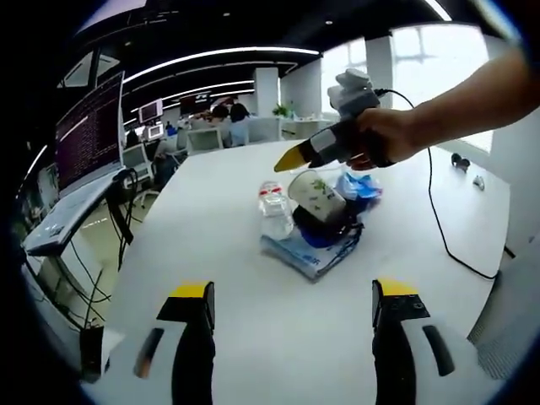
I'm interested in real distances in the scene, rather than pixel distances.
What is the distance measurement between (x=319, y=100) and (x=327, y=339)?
5.153m

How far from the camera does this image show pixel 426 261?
216mm

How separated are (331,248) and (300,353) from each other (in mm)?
158

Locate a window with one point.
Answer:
(438, 60)

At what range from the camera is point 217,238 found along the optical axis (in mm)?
298

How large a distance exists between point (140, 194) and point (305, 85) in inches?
202.88

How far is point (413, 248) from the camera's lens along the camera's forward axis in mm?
247

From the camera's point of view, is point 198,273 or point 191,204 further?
point 191,204

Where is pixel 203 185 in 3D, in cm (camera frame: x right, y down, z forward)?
(-26.3, -7.4, 51.8)

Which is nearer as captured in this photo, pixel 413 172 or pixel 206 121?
pixel 413 172

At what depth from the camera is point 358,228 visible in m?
0.285

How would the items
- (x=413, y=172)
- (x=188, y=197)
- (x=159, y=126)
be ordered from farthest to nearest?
(x=159, y=126)
(x=413, y=172)
(x=188, y=197)

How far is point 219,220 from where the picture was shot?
346 mm

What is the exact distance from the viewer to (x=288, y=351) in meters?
0.138

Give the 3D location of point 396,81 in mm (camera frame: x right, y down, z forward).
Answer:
(1771, -2067, 1948)

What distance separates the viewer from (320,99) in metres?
4.164

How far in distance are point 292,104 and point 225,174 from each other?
6115 mm

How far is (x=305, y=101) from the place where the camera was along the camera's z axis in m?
4.833
